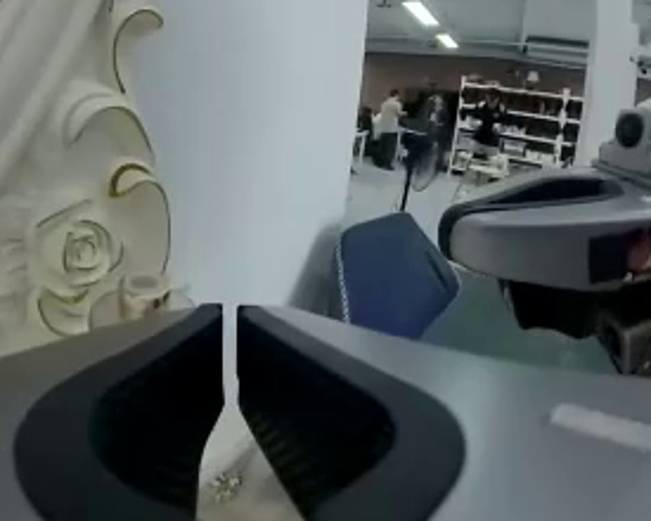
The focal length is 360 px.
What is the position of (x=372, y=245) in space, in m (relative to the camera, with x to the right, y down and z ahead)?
(0.097, -0.030, 0.764)

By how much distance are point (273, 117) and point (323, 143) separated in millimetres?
193

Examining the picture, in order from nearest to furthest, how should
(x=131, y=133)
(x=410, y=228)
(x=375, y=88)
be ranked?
(x=131, y=133) → (x=410, y=228) → (x=375, y=88)

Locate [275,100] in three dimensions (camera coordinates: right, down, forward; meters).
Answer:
(-0.060, -0.209, 0.437)

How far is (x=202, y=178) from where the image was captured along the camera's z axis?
0.36 metres

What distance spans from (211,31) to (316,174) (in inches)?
14.59

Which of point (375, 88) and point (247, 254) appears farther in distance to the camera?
point (375, 88)

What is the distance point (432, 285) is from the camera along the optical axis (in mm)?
913

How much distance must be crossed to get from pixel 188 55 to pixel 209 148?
10.5 cm

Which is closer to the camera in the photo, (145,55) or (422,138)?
(145,55)

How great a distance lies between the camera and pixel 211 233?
1.339ft

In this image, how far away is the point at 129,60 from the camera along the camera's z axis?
0.597 ft

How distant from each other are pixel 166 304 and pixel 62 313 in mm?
78

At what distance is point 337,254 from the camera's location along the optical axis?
0.70 metres

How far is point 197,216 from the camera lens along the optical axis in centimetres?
37.3

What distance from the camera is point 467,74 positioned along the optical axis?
192.89 inches

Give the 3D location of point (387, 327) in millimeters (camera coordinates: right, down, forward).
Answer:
(131, 144, 809)

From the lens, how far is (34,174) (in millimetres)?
160

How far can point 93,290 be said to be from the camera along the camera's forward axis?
207mm

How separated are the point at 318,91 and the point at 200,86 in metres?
0.29

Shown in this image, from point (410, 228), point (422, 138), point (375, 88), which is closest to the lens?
point (410, 228)

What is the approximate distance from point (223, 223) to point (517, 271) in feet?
1.12

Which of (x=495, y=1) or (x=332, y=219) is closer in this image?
(x=332, y=219)
